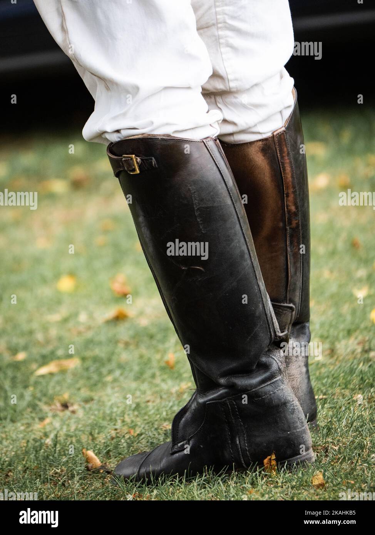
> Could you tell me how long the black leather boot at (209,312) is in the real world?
44 cm
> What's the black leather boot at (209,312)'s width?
13 cm
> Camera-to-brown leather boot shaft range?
135 cm
